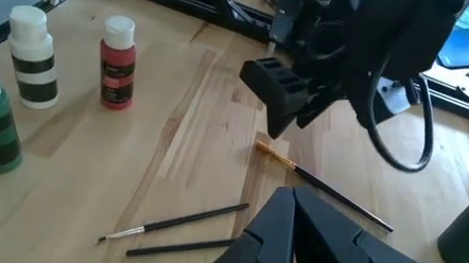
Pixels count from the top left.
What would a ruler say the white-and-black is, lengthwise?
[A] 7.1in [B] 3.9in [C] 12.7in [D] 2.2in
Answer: [B] 3.9in
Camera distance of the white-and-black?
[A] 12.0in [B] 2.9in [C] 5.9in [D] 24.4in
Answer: [A] 12.0in
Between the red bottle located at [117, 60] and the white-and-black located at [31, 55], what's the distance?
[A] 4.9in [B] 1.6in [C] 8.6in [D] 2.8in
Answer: [D] 2.8in
